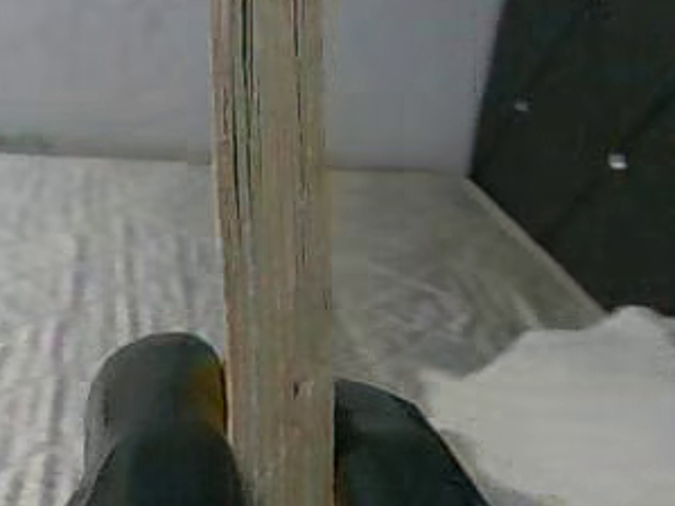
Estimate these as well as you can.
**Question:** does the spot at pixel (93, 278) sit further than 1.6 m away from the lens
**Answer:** No

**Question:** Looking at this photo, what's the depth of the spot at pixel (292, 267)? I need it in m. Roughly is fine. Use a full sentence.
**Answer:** In this image, the depth of the spot at pixel (292, 267) is roughly 0.07 m.

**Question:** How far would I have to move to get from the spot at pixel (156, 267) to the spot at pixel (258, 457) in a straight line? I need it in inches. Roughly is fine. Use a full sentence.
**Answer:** From the spot at pixel (156, 267) to the spot at pixel (258, 457) it is 42 in.

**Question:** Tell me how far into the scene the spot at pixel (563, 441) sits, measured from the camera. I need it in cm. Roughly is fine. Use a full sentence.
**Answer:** The distance between the lens and the spot at pixel (563, 441) is 70 cm.

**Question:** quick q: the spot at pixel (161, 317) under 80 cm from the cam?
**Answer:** No

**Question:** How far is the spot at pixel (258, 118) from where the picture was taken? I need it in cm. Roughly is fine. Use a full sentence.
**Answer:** The camera is separated from the spot at pixel (258, 118) by 8 cm.

